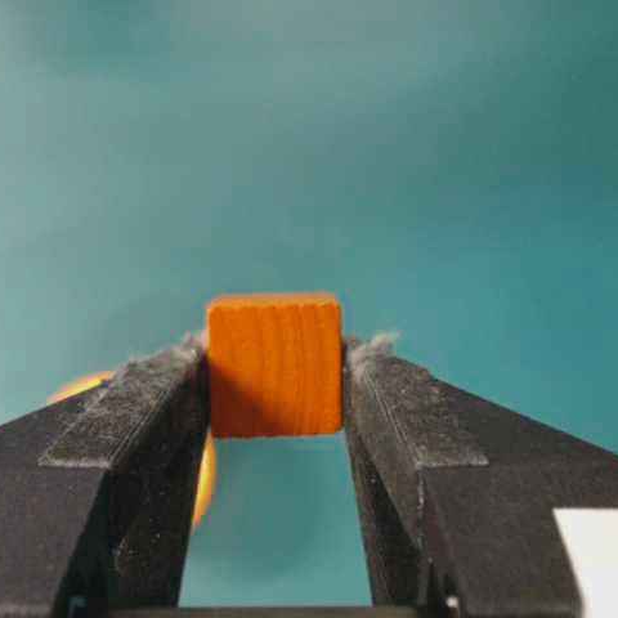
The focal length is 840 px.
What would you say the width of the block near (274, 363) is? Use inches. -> 0.9 in
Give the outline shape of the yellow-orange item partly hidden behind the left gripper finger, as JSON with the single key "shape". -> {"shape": "round"}
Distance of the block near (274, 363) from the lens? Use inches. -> 5.6 in
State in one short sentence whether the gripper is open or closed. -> The gripper is closed on an object between its fingers.
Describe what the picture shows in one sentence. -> Two dark gripper fingers hold an orange wooden block above a blurry teal surface, with a rounded yellow-orange item partly hidden behind the left finger and a white patch at the lower right edge.
